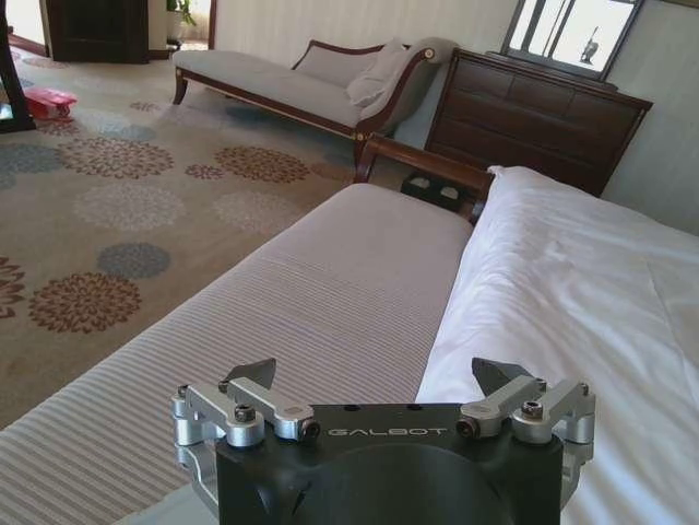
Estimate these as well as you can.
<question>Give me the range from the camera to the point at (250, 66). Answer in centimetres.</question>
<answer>314.8</answer>
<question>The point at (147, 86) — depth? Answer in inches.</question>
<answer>135.3</answer>
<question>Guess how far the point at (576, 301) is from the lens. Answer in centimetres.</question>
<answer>76.3</answer>
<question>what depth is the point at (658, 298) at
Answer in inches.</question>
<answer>32.0</answer>
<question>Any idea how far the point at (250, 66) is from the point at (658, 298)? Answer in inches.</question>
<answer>121.8</answer>
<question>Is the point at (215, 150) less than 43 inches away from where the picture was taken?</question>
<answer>no</answer>
